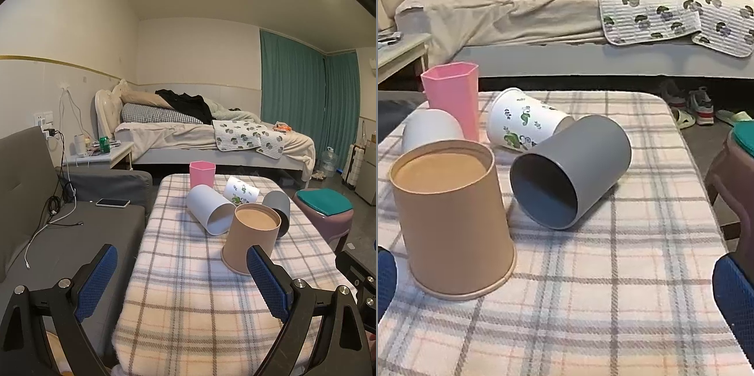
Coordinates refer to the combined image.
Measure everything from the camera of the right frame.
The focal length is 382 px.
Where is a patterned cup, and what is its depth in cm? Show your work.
Location: (525, 118)
Opposite edges: (511, 148), (536, 98)
Apparent size = √((536 - 511)² + (148 - 98)²) = 56 px
Actual size ≈ 6.1 cm
Depth = focal length × actual size / apparent size = 382 × 6.1 / 56 = 41.6 cm
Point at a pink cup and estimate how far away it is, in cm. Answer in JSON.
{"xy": [451, 95], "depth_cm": 42.4}
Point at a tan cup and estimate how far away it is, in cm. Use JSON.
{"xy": [453, 216], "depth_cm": 22.5}
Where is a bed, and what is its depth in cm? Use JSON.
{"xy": [619, 23], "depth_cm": 143.9}
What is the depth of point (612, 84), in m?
1.756
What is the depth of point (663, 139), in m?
0.456
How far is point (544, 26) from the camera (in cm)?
149.6
